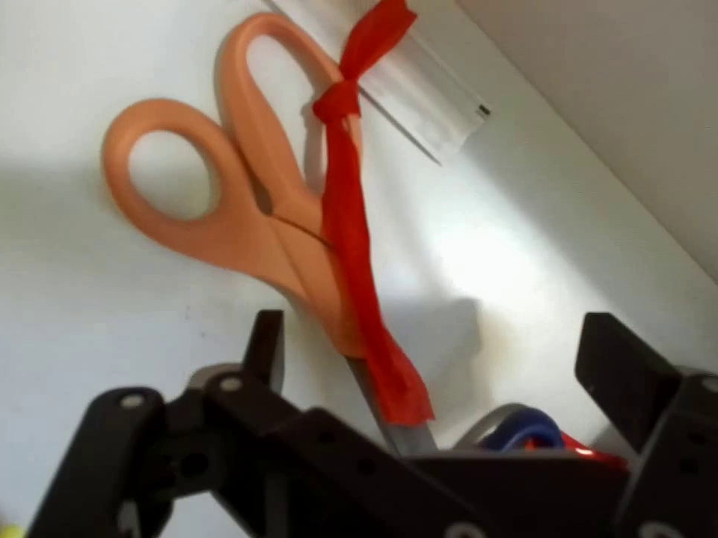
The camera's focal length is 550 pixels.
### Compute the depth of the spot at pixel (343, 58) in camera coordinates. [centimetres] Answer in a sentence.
The spot at pixel (343, 58) sits 18.9 centimetres from the camera.

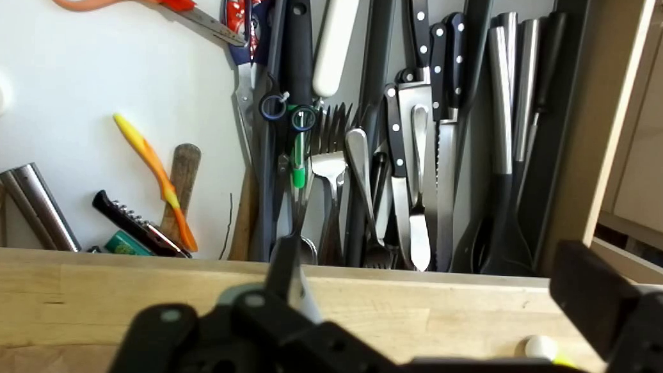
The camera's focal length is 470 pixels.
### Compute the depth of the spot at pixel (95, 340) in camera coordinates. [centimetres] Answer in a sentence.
The spot at pixel (95, 340) sits 34.1 centimetres from the camera.

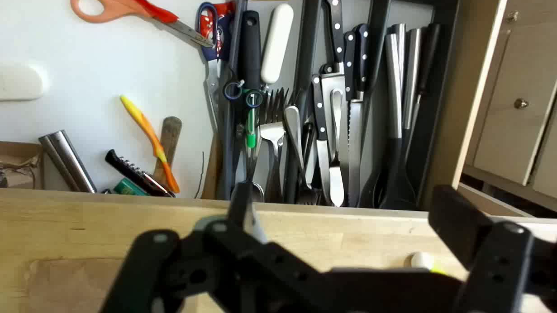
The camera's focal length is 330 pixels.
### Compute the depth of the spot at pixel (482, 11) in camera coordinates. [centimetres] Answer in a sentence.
The spot at pixel (482, 11) sits 48.3 centimetres from the camera.

